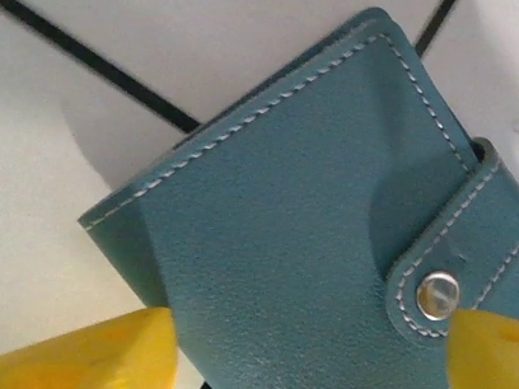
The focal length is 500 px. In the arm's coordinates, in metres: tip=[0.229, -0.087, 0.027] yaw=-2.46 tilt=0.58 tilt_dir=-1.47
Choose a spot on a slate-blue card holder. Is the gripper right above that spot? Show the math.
Slate-blue card holder: at (305, 186)
Spot straight below the gripper: (294, 318)
Error right in the image: about 0.003 m
Error up in the image: about 0.027 m
Image right, in the arm's axes = (cos(yaw), sin(yaw)) = (cos(-2.46), sin(-2.46)) = (-0.777, -0.630)
Image up, in the arm's axes = (-sin(yaw), cos(yaw)) = (0.630, -0.777)
Move = error right * image right + error up * image up = 0.003 * (-0.777, -0.630) + 0.027 * (0.630, -0.777) = (0.015, -0.023) m
New position = tip + move = (0.229, -0.087) + (0.015, -0.023) = (0.244, -0.110) m
Length of the move = sqrt(0.015^2 + (-0.023)^2) = 0.027 m
Lined up (within 0.02 m)? 0.027 >= 0.02, so no
